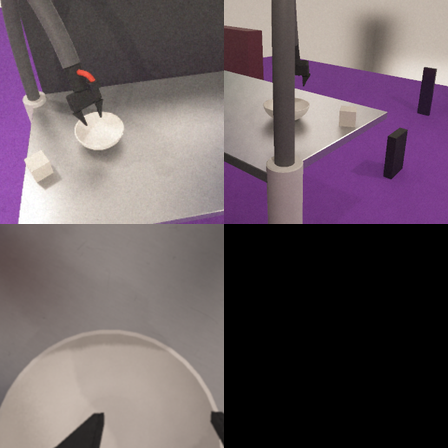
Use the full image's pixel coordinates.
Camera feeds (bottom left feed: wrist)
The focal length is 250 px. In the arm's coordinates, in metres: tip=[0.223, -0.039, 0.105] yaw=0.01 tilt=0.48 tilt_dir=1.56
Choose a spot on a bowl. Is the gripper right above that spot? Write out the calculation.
Bowl: pixel (140, 417)
Spot straight below the gripper: (144, 407)
Gap right in the picture ≈ -0.004 m
Gap up in the picture ≈ -0.009 m
Picture right, in the arm's axes = (cos(yaw), sin(yaw)) = (cos(0.01), sin(0.01)) = (1.000, 0.010)
Picture up, in the arm's axes = (-sin(yaw), cos(yaw)) = (-0.010, 1.000)
Move = gap right × picture right + gap up × picture up = -0.004 × (1.000, 0.010) + (-0.009) × (-0.010, 1.000) = (-0.004, -0.009) m
Target = tip + move = (0.223, -0.039) + (-0.004, -0.009) = (0.219, -0.048) m
Distance to move = √((-0.004)² + (-0.009)²) = 0.010 m
Lined up (within 0.02 m)? 0.010 < 0.02, so yes
